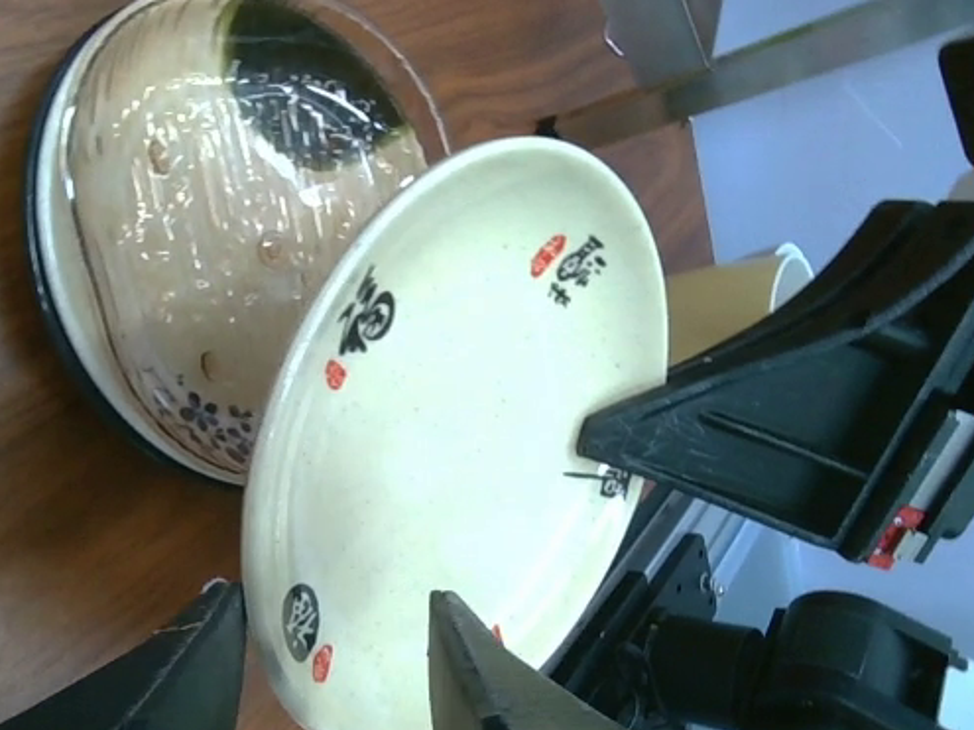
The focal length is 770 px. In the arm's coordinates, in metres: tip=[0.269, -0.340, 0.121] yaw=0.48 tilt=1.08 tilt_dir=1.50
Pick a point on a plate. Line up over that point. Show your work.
Plate: at (494, 309)
Spot straight below the gripper: (289, 597)
Offset right in the picture ≈ 0.060 m
Offset up in the picture ≈ 0.067 m
Picture right, in the arm's axes = (cos(yaw), sin(yaw)) = (cos(0.48), sin(0.48)) = (0.887, 0.462)
Picture up, in the arm's axes = (-sin(yaw), cos(yaw)) = (-0.462, 0.887)
Move = offset right * picture right + offset up * picture up = 0.060 * (0.887, 0.462) + 0.067 * (-0.462, 0.887) = (0.022, 0.087) m
New position = tip + move = (0.269, -0.340) + (0.022, 0.087) = (0.291, -0.253) m
Distance to move = sqrt(0.022^2 + 0.087^2) = 0.090 m
Lined up already (within 0.02 m)? 0.090 >= 0.02, so no
